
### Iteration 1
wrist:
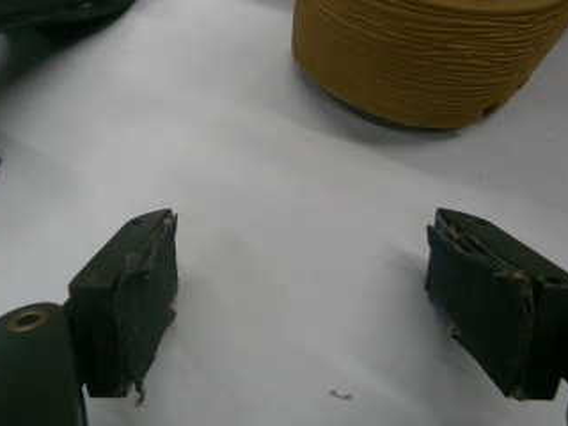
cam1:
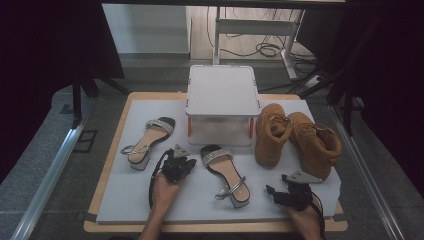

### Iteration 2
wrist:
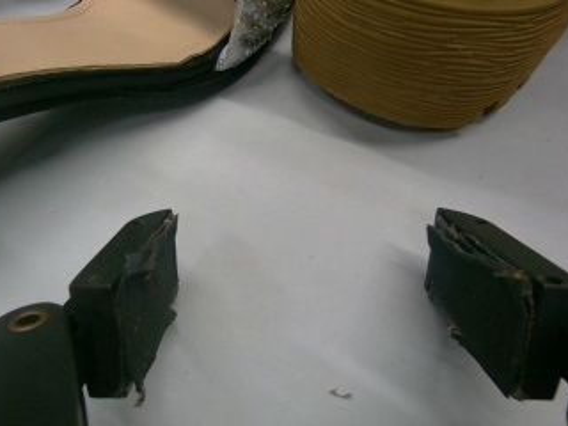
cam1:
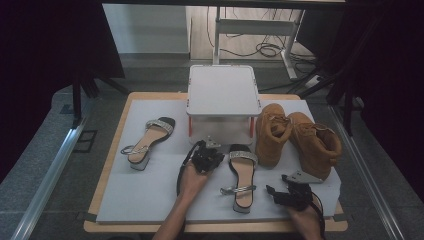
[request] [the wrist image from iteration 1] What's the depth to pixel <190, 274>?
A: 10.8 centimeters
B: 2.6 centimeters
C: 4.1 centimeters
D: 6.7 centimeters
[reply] A
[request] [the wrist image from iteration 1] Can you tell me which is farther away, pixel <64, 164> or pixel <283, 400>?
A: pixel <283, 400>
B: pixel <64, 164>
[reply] B
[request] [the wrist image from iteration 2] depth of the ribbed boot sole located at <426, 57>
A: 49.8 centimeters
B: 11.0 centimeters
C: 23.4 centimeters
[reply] B
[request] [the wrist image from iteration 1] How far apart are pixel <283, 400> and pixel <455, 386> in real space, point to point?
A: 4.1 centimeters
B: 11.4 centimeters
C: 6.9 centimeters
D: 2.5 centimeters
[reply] A
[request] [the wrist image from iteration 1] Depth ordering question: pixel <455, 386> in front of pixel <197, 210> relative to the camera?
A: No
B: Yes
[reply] B
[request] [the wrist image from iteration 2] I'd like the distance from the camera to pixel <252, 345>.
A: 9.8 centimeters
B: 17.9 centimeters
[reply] A
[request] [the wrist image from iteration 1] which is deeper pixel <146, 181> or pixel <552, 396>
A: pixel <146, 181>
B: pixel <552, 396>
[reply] A
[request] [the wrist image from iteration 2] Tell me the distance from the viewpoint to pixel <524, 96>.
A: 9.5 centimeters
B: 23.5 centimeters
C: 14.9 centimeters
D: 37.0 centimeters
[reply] C
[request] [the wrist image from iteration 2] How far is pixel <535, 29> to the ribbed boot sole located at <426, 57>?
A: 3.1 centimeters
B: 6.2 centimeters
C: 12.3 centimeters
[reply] A
